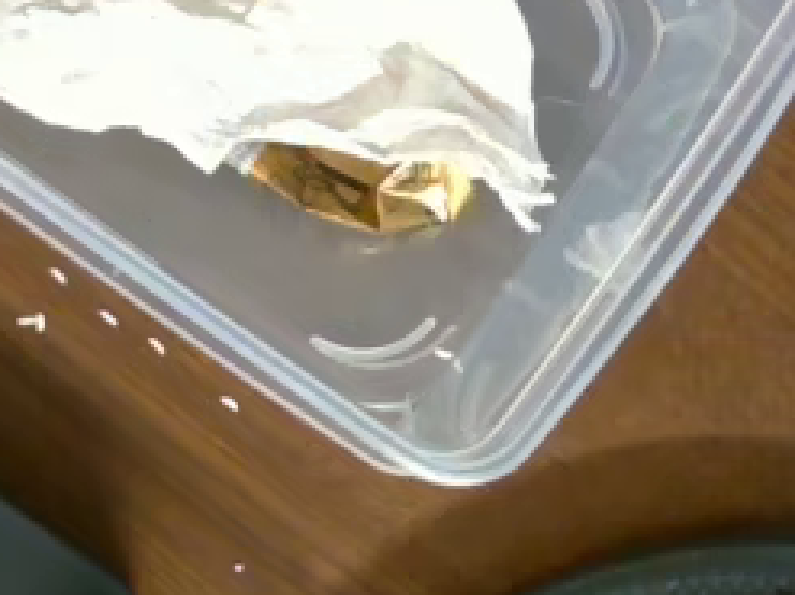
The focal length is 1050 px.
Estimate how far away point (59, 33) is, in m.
0.287
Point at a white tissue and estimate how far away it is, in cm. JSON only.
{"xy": [243, 1], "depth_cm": 29.3}
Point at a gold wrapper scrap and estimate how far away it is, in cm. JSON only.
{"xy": [378, 197], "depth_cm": 30.0}
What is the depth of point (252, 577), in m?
0.318
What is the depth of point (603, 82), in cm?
33.6
